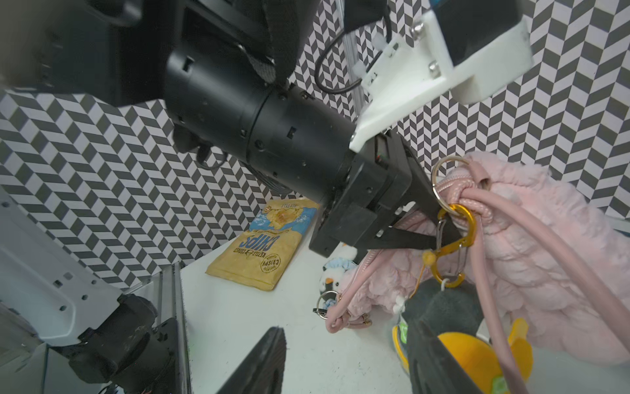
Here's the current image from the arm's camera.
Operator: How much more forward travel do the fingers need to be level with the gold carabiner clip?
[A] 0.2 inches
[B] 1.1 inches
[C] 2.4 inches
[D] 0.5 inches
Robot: C
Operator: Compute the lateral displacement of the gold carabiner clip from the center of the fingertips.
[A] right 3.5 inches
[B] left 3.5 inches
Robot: A
